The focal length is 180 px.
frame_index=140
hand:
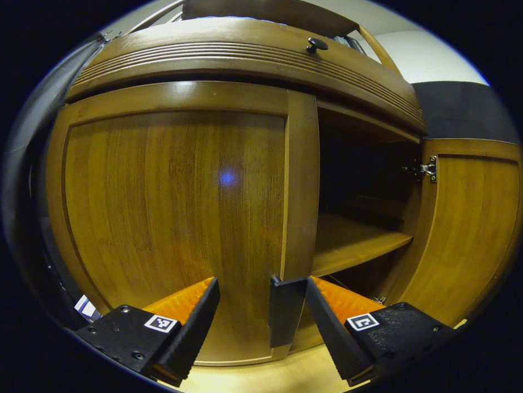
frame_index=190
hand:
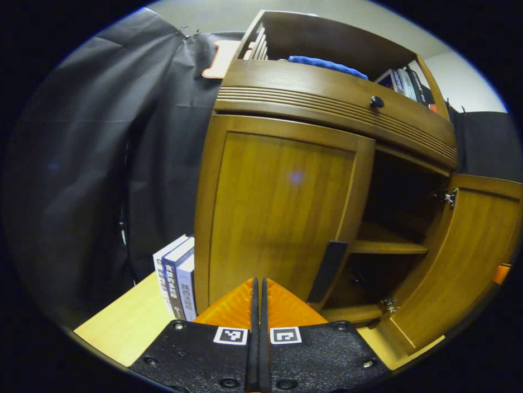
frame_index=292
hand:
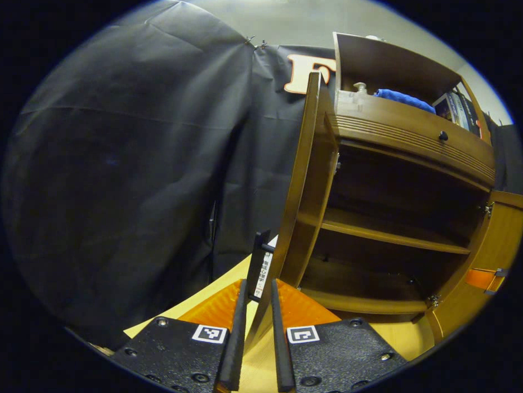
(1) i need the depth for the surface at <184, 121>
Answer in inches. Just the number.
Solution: 18.5
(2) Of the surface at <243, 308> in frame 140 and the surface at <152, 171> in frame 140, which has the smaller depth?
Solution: surface at <152, 171> in frame 140
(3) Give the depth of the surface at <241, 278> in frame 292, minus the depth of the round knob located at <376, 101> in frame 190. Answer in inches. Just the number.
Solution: 15.4
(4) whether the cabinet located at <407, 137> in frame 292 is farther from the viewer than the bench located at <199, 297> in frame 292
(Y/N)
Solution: N.
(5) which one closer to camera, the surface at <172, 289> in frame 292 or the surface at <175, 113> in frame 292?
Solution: surface at <175, 113> in frame 292
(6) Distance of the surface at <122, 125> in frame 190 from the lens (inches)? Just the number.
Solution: 15.3
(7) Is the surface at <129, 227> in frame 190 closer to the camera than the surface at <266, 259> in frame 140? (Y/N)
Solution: N.
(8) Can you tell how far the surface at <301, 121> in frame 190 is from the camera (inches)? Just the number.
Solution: 10.0
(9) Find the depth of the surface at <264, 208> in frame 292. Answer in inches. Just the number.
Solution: 32.1
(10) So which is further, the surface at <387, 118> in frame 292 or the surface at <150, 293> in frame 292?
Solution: surface at <150, 293> in frame 292
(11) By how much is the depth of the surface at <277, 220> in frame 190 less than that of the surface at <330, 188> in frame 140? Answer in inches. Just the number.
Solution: 8.8
